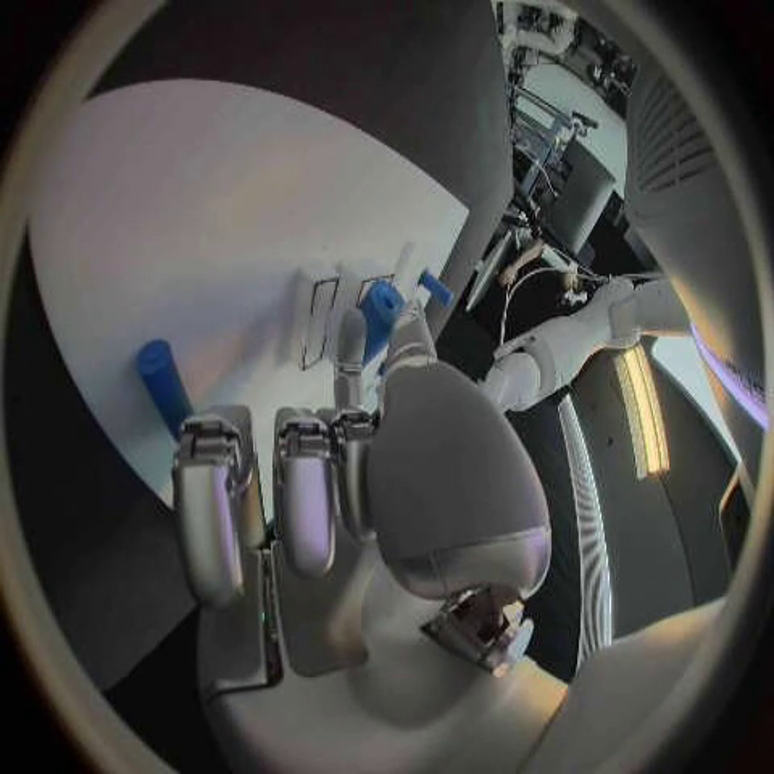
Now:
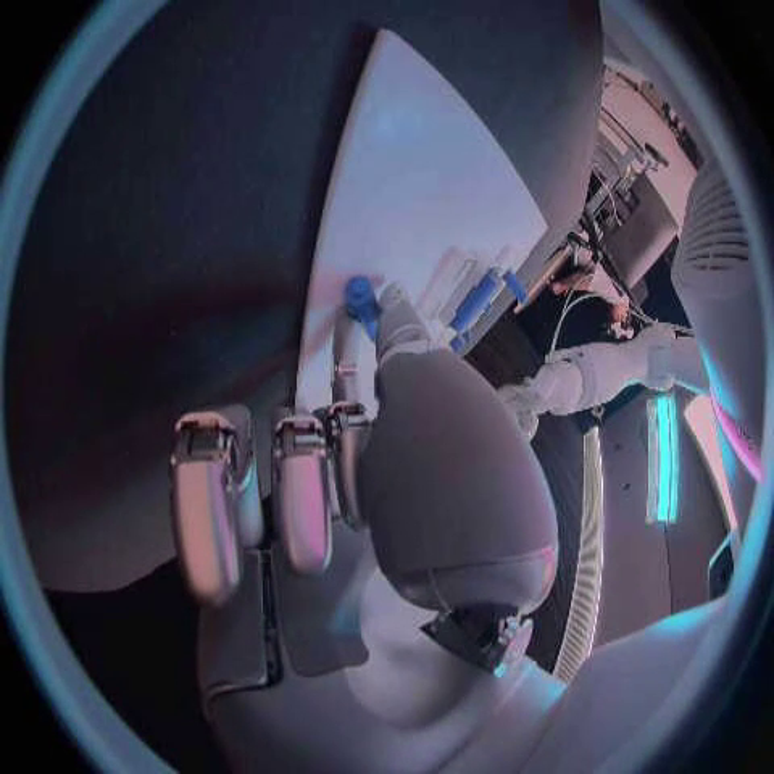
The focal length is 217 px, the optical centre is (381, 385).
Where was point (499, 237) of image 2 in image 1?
[387, 235]
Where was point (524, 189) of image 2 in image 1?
[405, 162]
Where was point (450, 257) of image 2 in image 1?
[301, 285]
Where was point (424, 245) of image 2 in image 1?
[237, 291]
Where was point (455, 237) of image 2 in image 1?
[293, 259]
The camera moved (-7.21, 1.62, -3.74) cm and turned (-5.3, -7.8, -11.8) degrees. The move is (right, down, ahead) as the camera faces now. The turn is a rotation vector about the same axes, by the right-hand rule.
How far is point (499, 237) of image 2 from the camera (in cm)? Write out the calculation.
Match in image 1: (387, 235)
Lens distortion: too large to triangulate
Depth: about 17.8 cm
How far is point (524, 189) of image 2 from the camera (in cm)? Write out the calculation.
Match in image 1: (405, 162)
Lens distortion: too large to triangulate
Depth: about 13.9 cm
